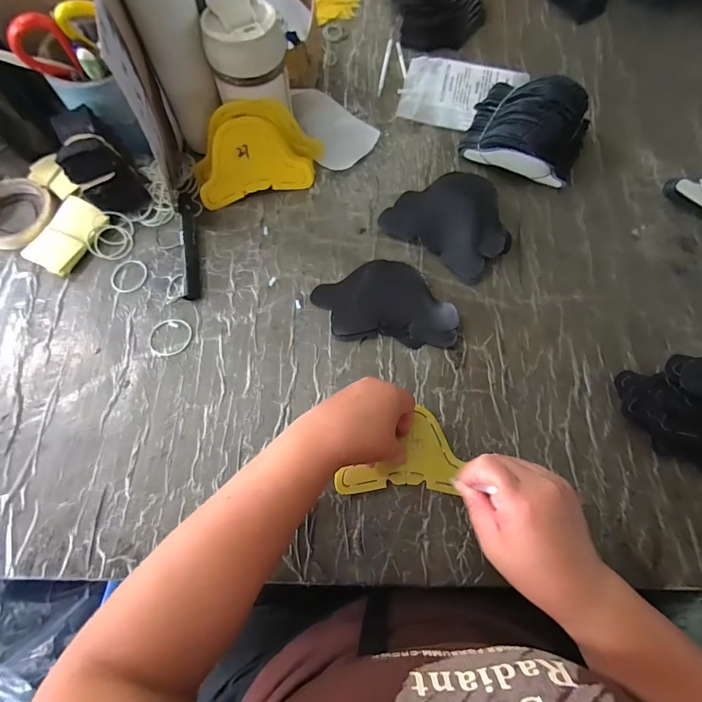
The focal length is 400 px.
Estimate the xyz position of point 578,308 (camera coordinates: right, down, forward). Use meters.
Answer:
(0.267, -0.050, 0.463)

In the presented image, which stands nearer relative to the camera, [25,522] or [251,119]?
[25,522]

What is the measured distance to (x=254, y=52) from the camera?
401 mm

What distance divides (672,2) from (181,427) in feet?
3.048

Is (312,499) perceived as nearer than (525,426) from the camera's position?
Yes

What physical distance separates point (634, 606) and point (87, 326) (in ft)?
1.887

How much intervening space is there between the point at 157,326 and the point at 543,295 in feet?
1.483

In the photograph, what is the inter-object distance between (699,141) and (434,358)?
48.6 cm

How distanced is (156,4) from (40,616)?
32.29 inches

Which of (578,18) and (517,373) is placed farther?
(578,18)

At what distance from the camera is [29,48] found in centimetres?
43.9

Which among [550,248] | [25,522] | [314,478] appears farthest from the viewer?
[550,248]

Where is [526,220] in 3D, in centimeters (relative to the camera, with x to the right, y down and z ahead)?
(22.3, -16.5, 50.3)

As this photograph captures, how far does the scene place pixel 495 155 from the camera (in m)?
0.488

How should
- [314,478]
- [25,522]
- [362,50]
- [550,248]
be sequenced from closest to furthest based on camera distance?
[314,478]
[25,522]
[550,248]
[362,50]

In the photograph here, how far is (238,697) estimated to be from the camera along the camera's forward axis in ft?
1.260

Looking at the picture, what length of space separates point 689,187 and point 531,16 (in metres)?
0.365

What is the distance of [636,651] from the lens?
0.260m

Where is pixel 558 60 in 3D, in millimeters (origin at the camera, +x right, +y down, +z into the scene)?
(307, -428, 591)

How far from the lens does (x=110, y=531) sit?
37.8cm

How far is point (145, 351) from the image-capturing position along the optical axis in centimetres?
44.5

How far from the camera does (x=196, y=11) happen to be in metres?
0.404

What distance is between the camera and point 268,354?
1.461 ft
